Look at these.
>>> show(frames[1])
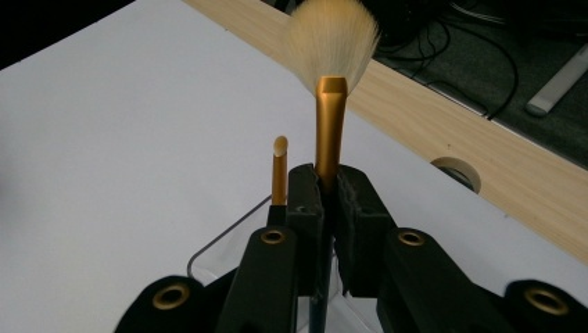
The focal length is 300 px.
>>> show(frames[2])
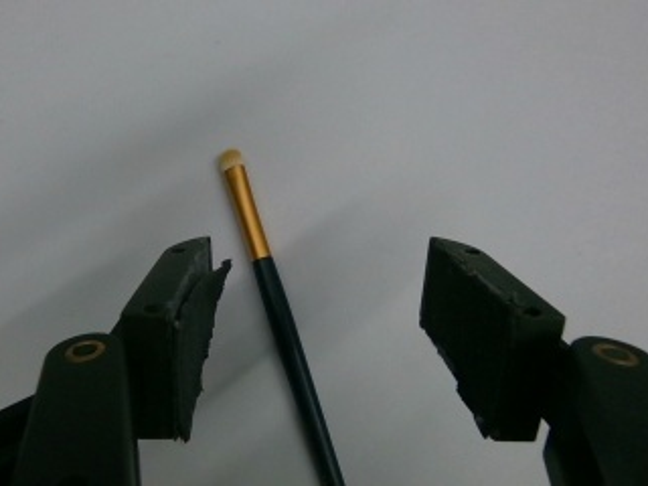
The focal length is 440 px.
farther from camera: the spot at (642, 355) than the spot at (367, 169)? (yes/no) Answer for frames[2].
no
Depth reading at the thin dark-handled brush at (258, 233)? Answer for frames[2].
~0.153 m
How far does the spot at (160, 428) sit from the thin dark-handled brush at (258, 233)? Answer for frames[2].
~0.089 m
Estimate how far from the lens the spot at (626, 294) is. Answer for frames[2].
~0.180 m
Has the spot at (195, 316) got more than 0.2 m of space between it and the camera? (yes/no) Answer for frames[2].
no
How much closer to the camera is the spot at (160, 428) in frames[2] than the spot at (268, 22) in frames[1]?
0.392 m
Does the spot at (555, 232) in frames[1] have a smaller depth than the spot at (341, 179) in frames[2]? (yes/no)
no
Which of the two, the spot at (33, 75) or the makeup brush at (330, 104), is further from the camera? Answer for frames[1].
the spot at (33, 75)
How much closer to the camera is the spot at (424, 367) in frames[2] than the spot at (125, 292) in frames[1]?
0.089 m
